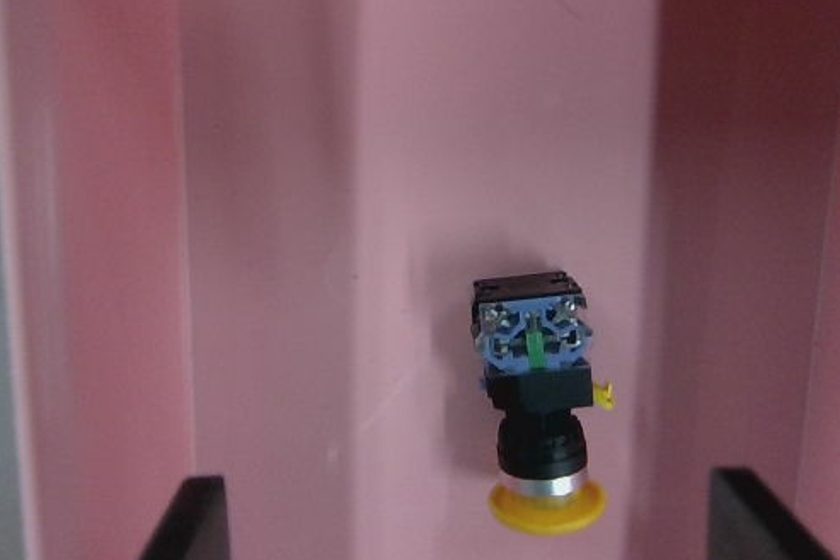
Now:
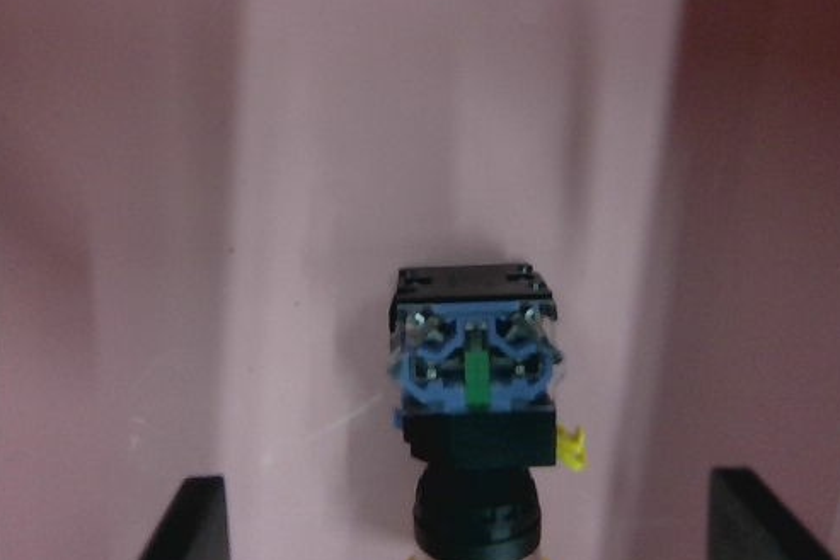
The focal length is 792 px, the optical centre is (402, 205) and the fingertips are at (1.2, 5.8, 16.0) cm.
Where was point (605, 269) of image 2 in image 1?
[617, 271]
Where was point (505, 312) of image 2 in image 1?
[551, 304]
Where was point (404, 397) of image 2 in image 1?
[487, 366]
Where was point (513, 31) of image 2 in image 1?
[541, 115]
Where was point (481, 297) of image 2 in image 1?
[534, 295]
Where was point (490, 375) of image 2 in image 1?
[544, 347]
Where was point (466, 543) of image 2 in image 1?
[535, 463]
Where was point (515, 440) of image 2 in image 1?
[564, 390]
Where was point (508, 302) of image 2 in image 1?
[553, 297]
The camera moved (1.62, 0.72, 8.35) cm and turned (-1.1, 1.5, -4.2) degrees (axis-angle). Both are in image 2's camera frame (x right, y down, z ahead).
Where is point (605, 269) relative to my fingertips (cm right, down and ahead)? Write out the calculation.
Match in image 1: (617, 271)
Lens distortion: small
Without the rotation = (617, 271) rotated by (1.1, -1.5, 4.2) degrees = (590, 270)
Parallax in x = 590 - 605 = -15 px
Pixels from centre = 590 - 402 = 188 px
Depth = (focal length × move right - pixels from centre × move ahead) / parallax = (792 × 1.62 - 188 × 8.35) / (-15) = (1283.04 - 1569.8) / (-15) = -286.76 / (-15) = 19.1 cm
Right of the camera = (x - centre x) × depth / focal length = (605 - 402) × 19.1 / 792 = 4.9 cm
Down from the camera = (y - centre y) × depth / focal length = (269 - 205) × 19.1 / 792 = 1.5 cm
Offset = (right, down, depth) - fingertips = (4.9, 1.5, 19.1) - (1.2, 5.8, 16.0) = (3.7, -4.3, 3.1) cm
Would the fingertips close on that exact spot? no
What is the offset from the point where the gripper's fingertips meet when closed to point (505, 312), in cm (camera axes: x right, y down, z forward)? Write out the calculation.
Match in image 1: (551, 304)
Lens distortion: small
Without the rotation = (551, 304) rotated by (1.1, -1.5, 4.2) degrees = (522, 298)
Parallax in x = 522 - 505 = 17 px
Pixels from centre = 522 - 402 = 120 px
Depth = (focal length × move right - pixels from centre × move ahead) / parallax = (792 × 1.62 - 120 × 8.35) / 17 = (1283.04 - 1002) / 17 = 281.04 / 17 = 16.5 cm
Right of the camera = (x - centre x) × depth / focal length = (505 - 402) × 16.5 / 792 = 2.1 cm
Down from the camera = (y - centre y) × depth / focal length = (312 - 205) × 16.5 / 792 = 2.2 cm
Offset = (right, down, depth) - fingertips = (2.1, 2.2, 16.5) - (1.2, 5.8, 16.0) = (0.9, -3.6, 0.5) cm
Would the fingertips close on that exact spot? no
